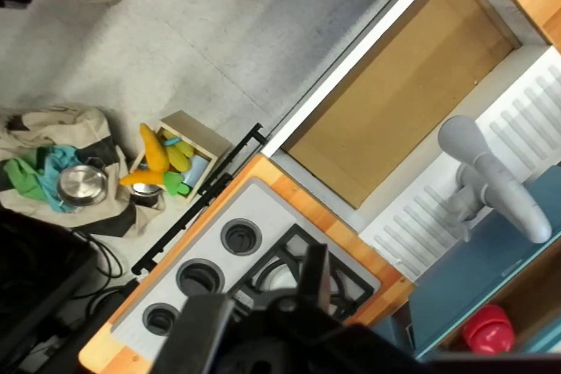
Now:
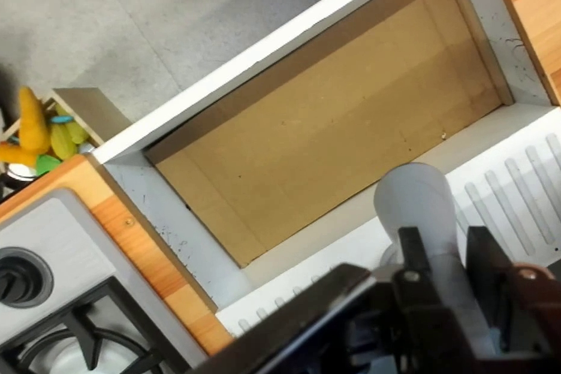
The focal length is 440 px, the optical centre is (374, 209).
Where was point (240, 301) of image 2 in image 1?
[370, 225]
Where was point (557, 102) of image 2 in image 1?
[551, 42]
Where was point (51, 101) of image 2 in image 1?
[161, 130]
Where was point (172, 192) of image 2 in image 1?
[301, 167]
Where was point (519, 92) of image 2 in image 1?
[523, 37]
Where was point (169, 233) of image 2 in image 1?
[315, 192]
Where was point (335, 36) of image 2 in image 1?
[386, 32]
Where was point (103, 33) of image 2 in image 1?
[175, 65]
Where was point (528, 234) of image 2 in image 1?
[550, 135]
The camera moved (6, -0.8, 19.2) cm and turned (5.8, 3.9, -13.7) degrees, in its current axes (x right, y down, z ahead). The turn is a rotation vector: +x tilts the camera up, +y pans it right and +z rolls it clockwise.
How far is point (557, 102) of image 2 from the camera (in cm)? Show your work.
In image 1: (551, 42)
Lens distortion: small
Without the rotation = (551, 42) rotated by (-5.8, -3.9, 13.7) degrees = (540, 135)
Disparity in y = 135 - 102 = 33 px
Pixels from centre = 135 - 209 = -74 px
Depth = (focal length × move down - pixels from centre × move ahead) / disparity = (440 × (-0.8) - (-74) × 19.2) / 33 = (-352 - (-1420.8)) / 33 = 1068.8 / 33 = 32.4 cm
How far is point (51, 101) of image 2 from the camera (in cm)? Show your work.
In image 1: (161, 130)
Lens distortion: small
Without the rotation = (161, 130) rotated by (-5.8, -3.9, 13.7) degrees = (148, 121)
Disparity in x = 148 - 51 = 97 px
Pixels from centre = 148 - 374 = -226 px
Depth = (focal length × move right - pixels from centre × move ahead) / disparity = (440 × 6 - (-226) × 19.2) / 97 = (2640 - (-4339.2)) / 97 = 6979.2 / 97 = 72.0 cm
